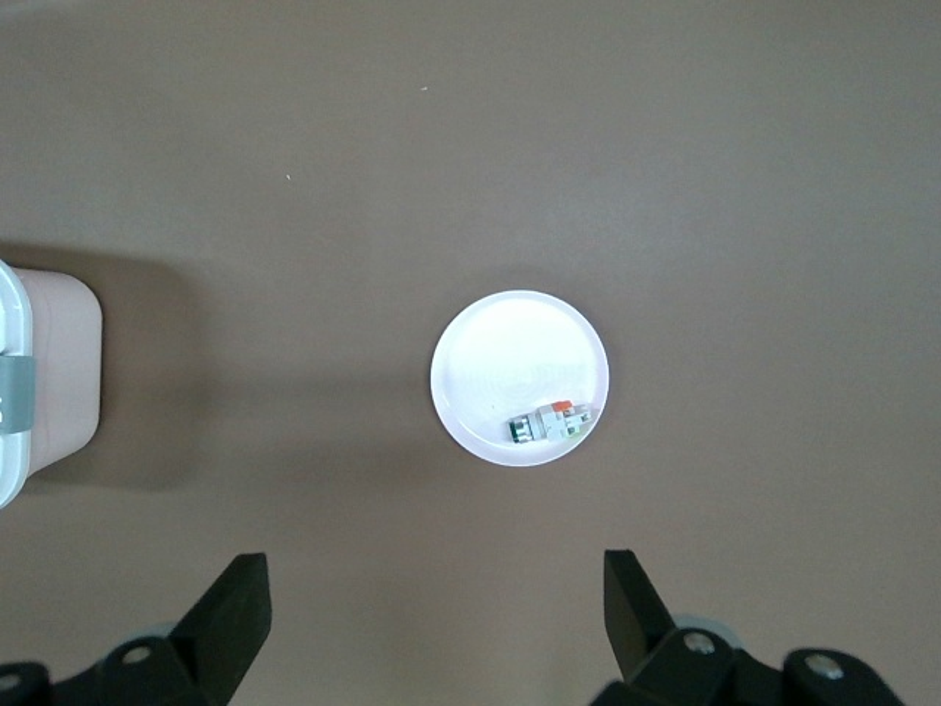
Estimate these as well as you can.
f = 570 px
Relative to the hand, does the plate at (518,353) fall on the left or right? right
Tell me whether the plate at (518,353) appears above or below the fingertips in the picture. above
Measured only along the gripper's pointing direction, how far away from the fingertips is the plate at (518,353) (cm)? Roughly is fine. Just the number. 44
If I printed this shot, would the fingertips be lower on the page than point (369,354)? yes
